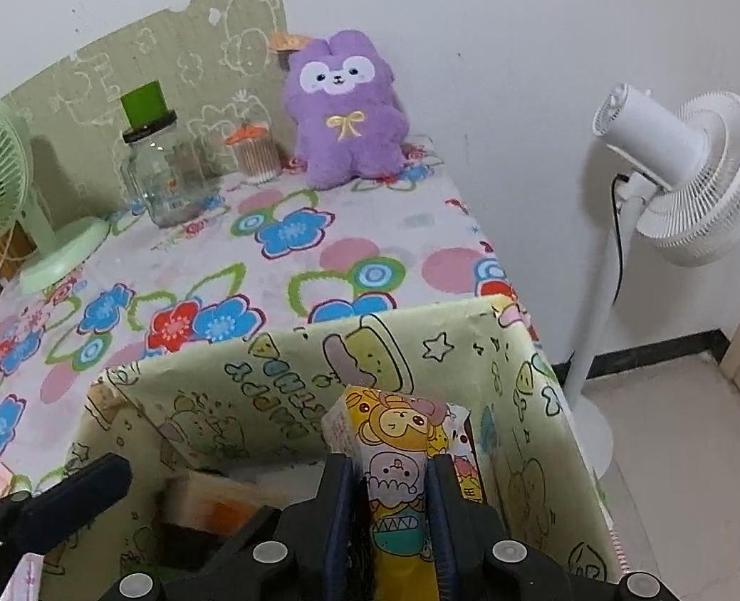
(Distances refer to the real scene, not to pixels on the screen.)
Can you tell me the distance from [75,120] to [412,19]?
521 mm

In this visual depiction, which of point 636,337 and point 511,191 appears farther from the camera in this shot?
point 636,337

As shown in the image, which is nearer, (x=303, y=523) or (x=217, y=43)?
(x=303, y=523)

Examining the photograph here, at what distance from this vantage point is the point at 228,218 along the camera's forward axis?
1.664 ft

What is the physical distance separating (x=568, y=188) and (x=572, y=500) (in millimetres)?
710

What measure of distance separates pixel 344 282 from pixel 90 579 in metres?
0.288

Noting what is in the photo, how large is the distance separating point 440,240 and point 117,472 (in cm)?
32.2

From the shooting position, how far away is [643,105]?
0.450 meters

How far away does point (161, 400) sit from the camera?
0.620 ft

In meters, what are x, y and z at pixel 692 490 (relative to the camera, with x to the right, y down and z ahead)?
(0.790, 0.437, 0.781)

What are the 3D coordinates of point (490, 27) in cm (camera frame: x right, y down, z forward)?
(16.5, -40.2, 53.1)

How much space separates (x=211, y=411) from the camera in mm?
194

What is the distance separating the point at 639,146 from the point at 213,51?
59.0cm

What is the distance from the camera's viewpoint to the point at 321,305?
34.6 centimetres

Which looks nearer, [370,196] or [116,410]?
[116,410]

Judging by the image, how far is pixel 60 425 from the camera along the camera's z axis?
0.295 metres

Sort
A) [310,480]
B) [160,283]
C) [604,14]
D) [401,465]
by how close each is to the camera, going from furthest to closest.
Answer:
1. [604,14]
2. [160,283]
3. [310,480]
4. [401,465]

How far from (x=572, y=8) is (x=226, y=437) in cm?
70.5

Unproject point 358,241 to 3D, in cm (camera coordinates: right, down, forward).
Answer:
(-1.1, -5.5, 41.0)

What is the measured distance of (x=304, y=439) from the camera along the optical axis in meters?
0.208

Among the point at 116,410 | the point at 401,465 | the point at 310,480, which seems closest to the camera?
the point at 401,465

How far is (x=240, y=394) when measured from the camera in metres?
0.188

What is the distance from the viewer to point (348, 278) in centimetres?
36.9
